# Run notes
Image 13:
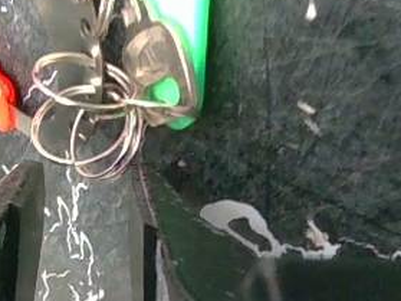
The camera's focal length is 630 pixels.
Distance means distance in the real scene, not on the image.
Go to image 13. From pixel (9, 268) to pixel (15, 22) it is 8 cm.
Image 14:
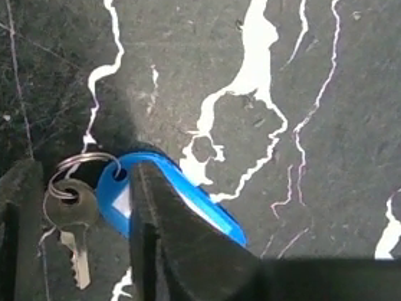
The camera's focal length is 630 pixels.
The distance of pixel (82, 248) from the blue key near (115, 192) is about 2 cm.
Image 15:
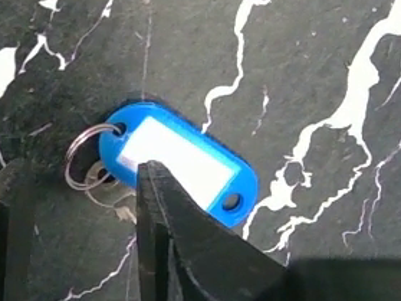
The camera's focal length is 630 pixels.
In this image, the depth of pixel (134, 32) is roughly 15 cm.
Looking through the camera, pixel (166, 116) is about 15 cm away.
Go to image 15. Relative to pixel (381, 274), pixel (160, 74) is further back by 12 cm.
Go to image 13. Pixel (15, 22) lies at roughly 17 cm from the camera.
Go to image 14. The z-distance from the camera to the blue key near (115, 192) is 15 cm.
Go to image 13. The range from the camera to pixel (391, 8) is 10 cm.
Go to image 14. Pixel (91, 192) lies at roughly 16 cm from the camera.
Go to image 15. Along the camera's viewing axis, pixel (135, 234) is 17 cm out.
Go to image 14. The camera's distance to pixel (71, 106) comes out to 15 cm.
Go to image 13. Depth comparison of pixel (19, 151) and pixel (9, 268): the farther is pixel (19, 151).
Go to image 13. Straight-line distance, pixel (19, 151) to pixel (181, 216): 11 cm.
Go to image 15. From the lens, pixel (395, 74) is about 17 cm away.
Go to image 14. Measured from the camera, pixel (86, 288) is 17 cm away.
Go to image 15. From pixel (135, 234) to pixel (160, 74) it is 5 cm.
